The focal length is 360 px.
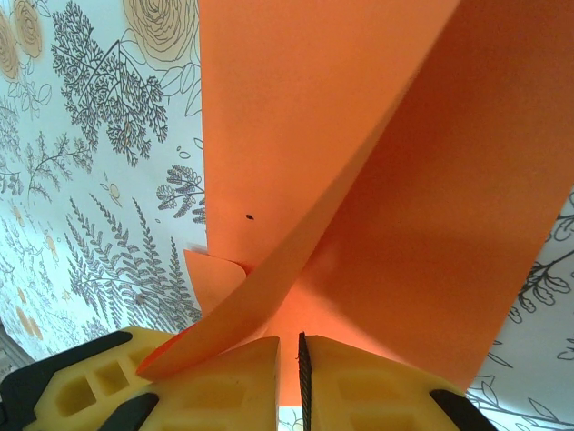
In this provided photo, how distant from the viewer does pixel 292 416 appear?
13.7 cm

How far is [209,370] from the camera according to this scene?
0.232 ft

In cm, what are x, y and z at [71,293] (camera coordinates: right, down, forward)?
(-16.0, 5.7, 26.0)

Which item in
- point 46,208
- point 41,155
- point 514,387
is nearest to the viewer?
point 514,387

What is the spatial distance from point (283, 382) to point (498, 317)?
81mm

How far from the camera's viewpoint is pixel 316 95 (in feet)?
0.29

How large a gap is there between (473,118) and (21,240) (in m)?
0.35

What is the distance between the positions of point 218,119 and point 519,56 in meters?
0.08

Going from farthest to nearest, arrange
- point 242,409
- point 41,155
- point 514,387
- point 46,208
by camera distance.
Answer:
point 46,208 → point 41,155 → point 514,387 → point 242,409

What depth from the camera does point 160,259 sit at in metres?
0.16

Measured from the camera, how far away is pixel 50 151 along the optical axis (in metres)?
0.20

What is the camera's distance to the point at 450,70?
0.223 feet

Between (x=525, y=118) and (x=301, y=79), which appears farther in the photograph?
(x=301, y=79)

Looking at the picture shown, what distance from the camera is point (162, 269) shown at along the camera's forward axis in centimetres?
16.4

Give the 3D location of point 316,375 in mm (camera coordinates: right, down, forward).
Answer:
(6, 31, 68)

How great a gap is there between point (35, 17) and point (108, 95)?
6.1 cm

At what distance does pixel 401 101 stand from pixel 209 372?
0.07m

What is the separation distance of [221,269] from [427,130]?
0.09 meters

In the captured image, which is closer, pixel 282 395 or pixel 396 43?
pixel 396 43

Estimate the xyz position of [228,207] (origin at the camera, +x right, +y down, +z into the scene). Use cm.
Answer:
(-2.0, -0.3, 12.1)

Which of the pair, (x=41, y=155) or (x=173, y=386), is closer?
(x=173, y=386)

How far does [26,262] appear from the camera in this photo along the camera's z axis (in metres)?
0.31

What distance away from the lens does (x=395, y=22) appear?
71 millimetres
